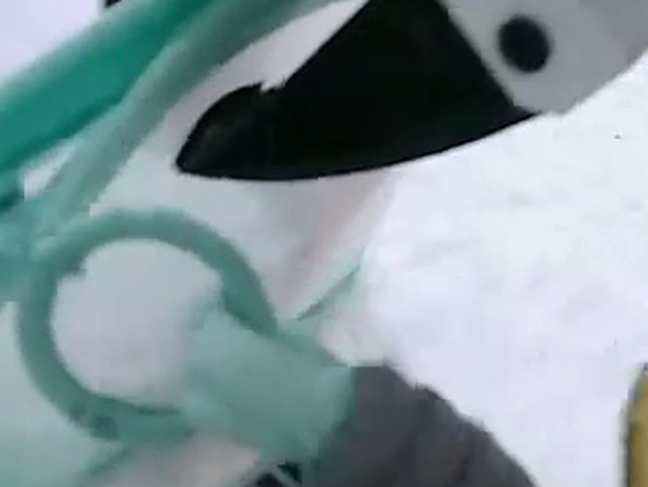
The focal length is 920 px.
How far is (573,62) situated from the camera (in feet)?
0.326

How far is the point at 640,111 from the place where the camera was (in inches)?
13.33

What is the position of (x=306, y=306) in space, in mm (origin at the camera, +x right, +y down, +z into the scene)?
(-5, 20, 299)

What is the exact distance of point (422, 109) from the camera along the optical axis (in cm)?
12.6

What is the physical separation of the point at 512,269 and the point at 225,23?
189mm

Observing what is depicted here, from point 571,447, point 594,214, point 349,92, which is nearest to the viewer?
point 349,92

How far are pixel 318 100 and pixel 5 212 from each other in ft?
0.148

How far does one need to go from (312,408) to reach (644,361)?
0.192 meters

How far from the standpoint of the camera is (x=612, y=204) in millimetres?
310

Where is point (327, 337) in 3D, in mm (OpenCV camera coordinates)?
(1, 31, 304)

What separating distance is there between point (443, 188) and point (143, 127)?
8.38 inches

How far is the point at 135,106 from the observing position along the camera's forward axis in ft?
0.438

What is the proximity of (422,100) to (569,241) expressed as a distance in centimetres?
19.3

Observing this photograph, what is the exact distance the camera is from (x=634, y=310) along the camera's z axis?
0.279 metres

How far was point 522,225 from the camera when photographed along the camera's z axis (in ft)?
1.035

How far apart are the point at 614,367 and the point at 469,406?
4.5 centimetres

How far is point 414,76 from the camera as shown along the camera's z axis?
12.4cm

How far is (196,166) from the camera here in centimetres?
14.9

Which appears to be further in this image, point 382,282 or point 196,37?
point 382,282

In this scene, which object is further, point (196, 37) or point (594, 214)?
point (594, 214)

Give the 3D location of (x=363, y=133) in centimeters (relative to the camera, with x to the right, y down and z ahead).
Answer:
(0.6, -1.6, 13.4)

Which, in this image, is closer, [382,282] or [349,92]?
[349,92]

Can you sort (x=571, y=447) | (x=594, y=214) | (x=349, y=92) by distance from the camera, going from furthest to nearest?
(x=594, y=214)
(x=571, y=447)
(x=349, y=92)
